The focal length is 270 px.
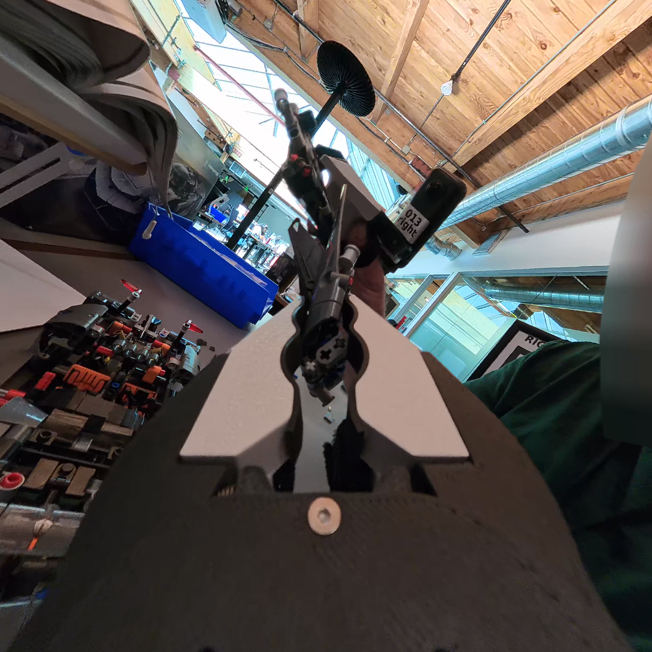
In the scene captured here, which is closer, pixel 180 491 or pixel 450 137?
pixel 180 491

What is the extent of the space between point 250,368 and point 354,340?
0.127 feet

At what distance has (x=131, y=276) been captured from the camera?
0.451 meters

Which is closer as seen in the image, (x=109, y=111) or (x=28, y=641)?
(x=28, y=641)

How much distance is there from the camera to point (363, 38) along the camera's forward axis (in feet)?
10.492

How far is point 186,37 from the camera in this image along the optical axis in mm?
4808

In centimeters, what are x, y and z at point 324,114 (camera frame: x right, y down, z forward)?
(-0.7, -121.5, 157.4)

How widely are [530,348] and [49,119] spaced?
3.271 ft

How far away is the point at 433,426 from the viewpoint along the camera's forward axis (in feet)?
0.227

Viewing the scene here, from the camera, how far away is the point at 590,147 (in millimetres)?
1736

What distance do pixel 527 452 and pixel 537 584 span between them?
37.8 cm

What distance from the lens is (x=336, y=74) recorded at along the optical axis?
1518 millimetres

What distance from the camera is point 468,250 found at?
15.209 feet

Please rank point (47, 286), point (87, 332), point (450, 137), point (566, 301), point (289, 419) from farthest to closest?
point (450, 137), point (566, 301), point (47, 286), point (87, 332), point (289, 419)

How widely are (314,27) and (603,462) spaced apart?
16.660ft

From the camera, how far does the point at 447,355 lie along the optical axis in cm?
455.5

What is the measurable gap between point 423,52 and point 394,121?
1.087 metres

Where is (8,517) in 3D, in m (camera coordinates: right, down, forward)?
(-0.110, 0.066, 0.095)

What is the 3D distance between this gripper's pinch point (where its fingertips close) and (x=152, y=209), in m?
0.538

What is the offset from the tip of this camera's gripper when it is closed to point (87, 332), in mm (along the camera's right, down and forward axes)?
(-192, 21, 68)

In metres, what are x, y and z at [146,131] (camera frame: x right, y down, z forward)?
(-0.170, -0.184, 0.258)

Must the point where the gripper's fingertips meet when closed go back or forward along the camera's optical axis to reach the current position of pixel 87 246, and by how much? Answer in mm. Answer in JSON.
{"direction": "forward", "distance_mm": 285}

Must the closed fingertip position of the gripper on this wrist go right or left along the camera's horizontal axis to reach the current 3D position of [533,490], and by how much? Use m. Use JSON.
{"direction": "right", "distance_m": 0.043}

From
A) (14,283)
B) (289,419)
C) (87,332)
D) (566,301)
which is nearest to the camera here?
(289,419)

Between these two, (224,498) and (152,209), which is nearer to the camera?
(224,498)

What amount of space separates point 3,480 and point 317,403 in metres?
0.437

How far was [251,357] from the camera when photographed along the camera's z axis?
9.2 cm
